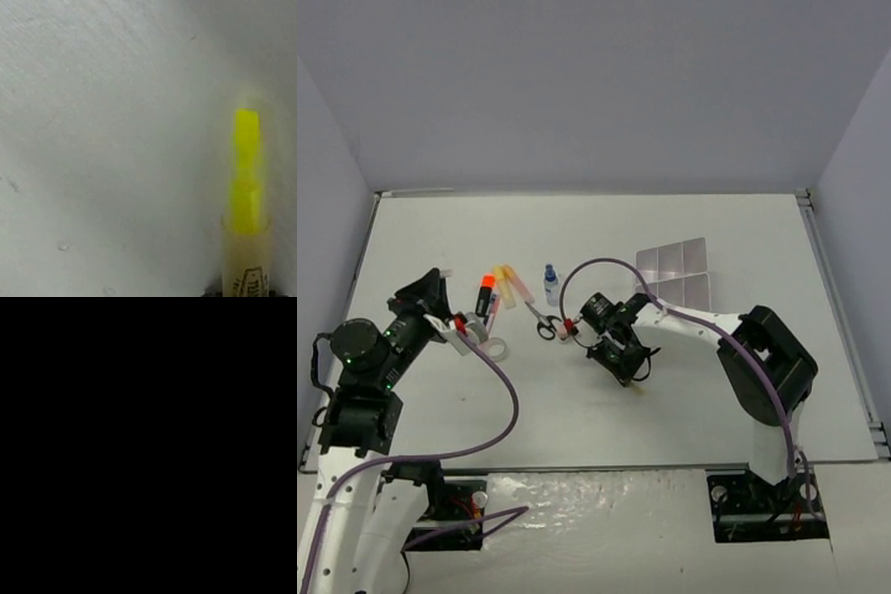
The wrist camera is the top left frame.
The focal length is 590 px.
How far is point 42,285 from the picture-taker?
148 millimetres

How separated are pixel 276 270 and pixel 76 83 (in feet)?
0.21

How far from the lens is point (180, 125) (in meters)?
0.12

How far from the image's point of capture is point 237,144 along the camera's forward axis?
4.54 inches

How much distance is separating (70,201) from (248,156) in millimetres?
42

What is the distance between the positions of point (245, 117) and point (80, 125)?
3.3cm

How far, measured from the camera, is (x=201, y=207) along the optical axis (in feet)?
0.42

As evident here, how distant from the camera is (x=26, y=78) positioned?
117 millimetres

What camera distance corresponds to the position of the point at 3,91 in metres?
0.12

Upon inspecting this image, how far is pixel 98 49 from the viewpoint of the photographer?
0.11 metres

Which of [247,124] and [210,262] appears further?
[210,262]

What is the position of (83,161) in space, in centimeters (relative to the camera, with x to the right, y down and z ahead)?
(-1.3, 0.3, 12.6)

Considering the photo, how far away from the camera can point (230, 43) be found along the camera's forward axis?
0.11 meters

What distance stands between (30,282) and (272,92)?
77 mm

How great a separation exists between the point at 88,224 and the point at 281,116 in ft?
0.17

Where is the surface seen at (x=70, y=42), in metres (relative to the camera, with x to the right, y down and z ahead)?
(-0.013, -0.019, 0.112)

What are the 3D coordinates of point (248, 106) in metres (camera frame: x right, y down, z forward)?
(0.019, -0.008, 0.114)

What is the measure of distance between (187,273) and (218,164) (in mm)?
33

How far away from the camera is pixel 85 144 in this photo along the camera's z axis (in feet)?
0.41
